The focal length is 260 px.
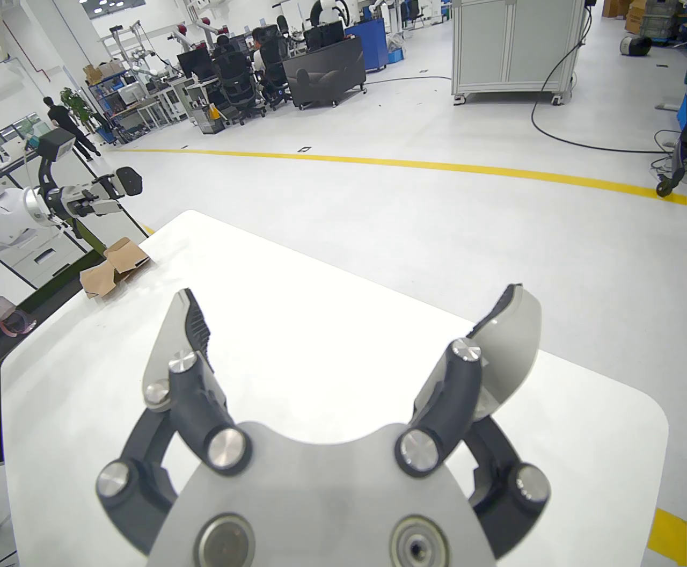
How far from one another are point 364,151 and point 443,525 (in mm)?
2424

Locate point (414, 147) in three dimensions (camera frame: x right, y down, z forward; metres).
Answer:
(0.624, -0.983, 2.049)

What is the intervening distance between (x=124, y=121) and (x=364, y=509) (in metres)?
6.14

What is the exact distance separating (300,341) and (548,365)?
300mm

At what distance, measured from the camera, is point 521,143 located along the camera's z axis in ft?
5.69

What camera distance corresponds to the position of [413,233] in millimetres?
1363

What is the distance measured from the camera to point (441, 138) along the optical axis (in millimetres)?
2061

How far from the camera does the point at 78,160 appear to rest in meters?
1.23

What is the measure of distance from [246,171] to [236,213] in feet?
2.64

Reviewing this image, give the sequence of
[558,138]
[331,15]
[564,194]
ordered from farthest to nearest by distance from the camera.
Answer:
[331,15] → [558,138] → [564,194]

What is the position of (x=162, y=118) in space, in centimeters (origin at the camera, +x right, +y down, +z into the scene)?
(-320.5, -274.9, 450.6)

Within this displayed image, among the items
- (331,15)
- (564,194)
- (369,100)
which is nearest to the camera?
(564,194)

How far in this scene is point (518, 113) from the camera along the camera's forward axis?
81.75 inches

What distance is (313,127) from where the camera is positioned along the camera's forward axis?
2961mm

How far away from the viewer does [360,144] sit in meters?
2.34

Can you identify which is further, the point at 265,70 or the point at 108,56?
the point at 108,56

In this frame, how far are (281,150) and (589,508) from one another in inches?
118.10

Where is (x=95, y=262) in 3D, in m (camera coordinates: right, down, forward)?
(-0.995, -0.026, 1.003)

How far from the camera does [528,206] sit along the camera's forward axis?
1.29m

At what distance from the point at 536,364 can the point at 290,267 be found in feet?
1.27

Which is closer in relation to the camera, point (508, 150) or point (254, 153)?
point (508, 150)

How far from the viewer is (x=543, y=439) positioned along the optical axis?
0.721 feet

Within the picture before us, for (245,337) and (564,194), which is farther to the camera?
(564,194)
